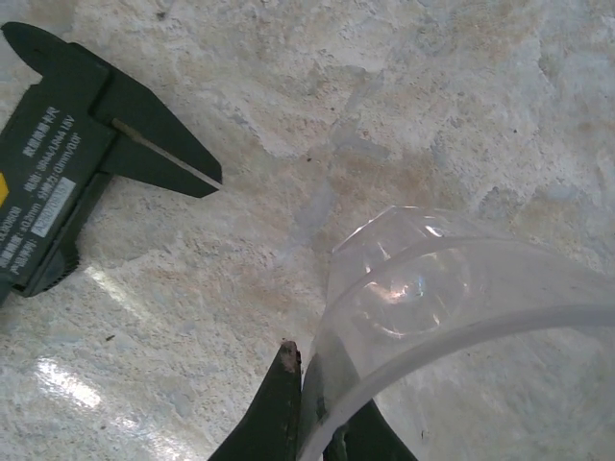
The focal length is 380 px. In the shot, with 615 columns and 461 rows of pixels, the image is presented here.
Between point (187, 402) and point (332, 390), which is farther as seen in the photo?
point (187, 402)

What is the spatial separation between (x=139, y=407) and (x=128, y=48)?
0.13 meters

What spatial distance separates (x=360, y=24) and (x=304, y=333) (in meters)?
0.12

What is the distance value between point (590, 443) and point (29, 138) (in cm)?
26.6

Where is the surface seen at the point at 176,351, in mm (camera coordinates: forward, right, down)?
(141, -49, 45)

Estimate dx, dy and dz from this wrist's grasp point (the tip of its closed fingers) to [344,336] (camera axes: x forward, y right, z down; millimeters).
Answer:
(52, 14, 8)

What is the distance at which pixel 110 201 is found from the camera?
133 millimetres

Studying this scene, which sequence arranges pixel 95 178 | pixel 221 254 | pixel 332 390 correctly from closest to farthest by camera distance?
pixel 332 390 → pixel 95 178 → pixel 221 254

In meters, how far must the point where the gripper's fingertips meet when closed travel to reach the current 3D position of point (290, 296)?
0.05

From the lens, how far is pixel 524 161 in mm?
165

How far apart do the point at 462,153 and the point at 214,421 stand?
0.15 m

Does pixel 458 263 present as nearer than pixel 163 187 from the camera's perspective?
No

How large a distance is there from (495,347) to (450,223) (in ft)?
0.20

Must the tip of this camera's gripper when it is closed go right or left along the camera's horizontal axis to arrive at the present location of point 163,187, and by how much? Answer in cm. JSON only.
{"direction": "left", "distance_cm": 4.8}

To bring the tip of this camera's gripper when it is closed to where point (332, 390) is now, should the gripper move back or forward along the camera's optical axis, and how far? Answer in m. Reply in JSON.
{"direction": "back", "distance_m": 0.025}

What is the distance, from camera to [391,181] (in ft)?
0.50

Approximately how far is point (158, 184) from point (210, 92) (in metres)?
0.04

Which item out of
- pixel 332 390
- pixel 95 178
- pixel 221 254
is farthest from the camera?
pixel 221 254

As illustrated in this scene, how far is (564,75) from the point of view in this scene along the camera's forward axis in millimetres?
167

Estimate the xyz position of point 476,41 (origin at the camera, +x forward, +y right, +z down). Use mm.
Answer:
(157, 72, -80)

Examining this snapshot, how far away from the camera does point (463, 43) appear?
156 millimetres

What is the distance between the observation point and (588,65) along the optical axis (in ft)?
0.55

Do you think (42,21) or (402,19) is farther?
(402,19)

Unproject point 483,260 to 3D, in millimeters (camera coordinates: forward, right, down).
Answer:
(163, 77, 12)

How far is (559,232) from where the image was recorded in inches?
6.75

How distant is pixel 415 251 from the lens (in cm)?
15.7

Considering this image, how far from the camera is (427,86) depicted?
0.15 meters
